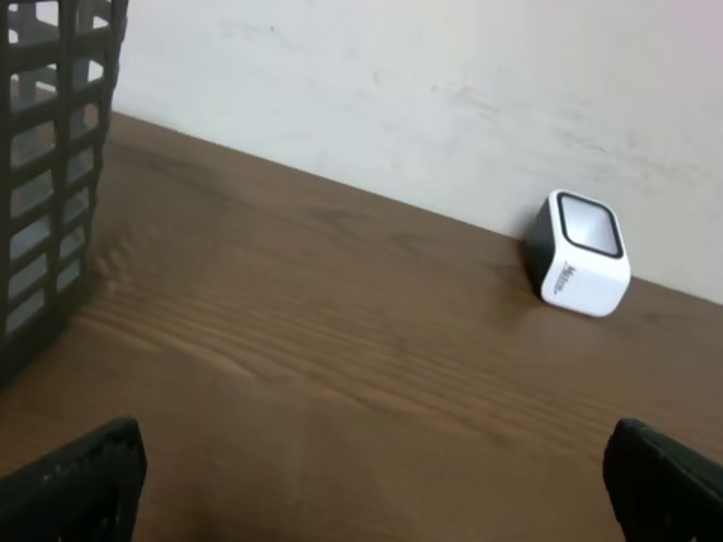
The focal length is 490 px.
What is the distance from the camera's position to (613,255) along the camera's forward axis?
498 mm

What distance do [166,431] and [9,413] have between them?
0.247 feet

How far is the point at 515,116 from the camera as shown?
549 mm

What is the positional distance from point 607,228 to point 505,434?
296 mm

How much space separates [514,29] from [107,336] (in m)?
0.475

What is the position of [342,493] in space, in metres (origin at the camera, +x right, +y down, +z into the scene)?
(-0.010, 0.122, 0.267)

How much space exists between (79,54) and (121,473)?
0.588ft

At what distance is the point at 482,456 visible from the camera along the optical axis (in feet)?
1.046

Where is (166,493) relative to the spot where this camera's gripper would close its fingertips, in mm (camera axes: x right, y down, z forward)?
(-96, 74, 143)

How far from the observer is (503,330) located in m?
0.446

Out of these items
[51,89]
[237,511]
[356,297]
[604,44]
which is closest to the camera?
[51,89]

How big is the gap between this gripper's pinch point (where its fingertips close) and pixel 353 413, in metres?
0.228

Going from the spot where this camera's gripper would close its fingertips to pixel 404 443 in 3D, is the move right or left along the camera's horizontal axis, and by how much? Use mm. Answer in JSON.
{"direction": "right", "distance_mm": 26}

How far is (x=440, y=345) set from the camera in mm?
401

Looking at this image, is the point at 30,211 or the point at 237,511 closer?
the point at 30,211

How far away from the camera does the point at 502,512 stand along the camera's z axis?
288 millimetres

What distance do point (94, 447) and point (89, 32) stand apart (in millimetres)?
186

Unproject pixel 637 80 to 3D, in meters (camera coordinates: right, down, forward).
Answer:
(0.299, -0.206, 0.517)

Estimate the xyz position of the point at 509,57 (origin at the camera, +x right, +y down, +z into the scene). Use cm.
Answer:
(15.9, -22.8, 51.9)

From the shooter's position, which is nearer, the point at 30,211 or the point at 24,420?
the point at 30,211

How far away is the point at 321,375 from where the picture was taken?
0.334 m

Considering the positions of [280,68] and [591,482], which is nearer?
[591,482]

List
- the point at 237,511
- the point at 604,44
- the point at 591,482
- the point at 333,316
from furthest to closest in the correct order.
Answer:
1. the point at 604,44
2. the point at 333,316
3. the point at 591,482
4. the point at 237,511

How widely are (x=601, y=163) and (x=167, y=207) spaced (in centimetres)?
47.8

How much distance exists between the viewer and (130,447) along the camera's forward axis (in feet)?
0.309

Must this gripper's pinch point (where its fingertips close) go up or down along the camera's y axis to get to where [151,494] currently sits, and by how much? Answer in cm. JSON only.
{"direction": "down", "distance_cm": 7.4}

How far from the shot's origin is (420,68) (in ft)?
1.746
